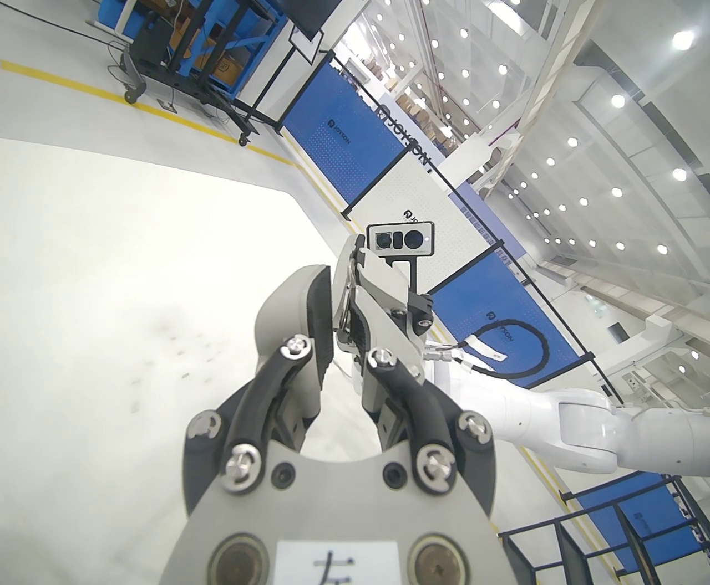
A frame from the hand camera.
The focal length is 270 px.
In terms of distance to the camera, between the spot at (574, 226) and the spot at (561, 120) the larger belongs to the spot at (574, 226).
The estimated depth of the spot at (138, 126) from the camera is 148 cm.
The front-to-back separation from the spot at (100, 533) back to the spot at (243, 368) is 16 cm.
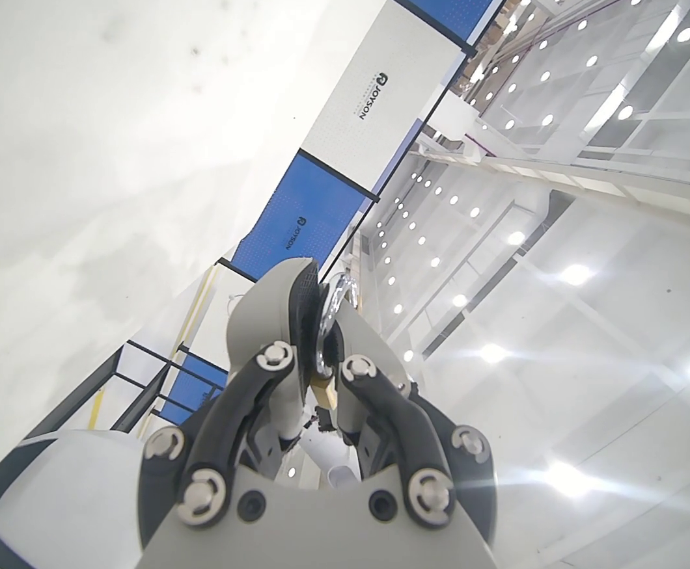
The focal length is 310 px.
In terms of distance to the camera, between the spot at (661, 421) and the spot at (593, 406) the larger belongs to the spot at (593, 406).
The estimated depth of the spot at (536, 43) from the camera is 989 cm.
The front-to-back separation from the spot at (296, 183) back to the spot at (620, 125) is 374 cm.
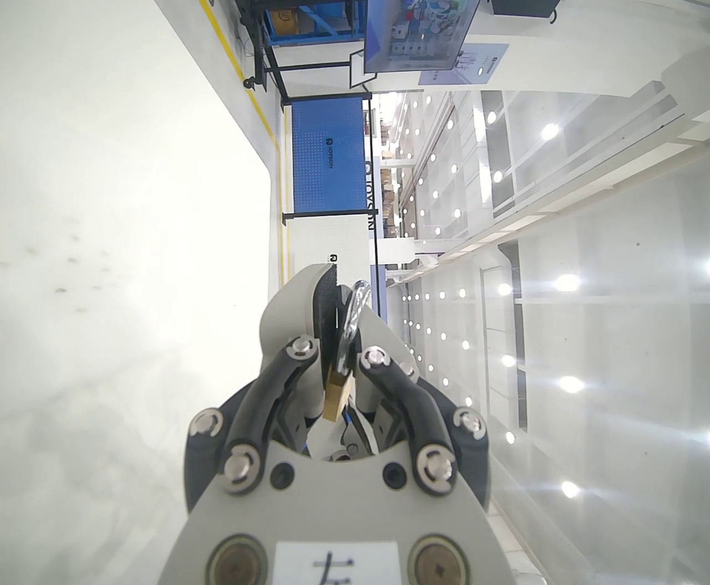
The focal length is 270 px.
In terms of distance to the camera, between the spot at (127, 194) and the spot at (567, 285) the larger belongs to the spot at (567, 285).
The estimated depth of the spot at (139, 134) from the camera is 25 cm.
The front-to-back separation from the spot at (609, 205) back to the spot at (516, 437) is 196 cm.
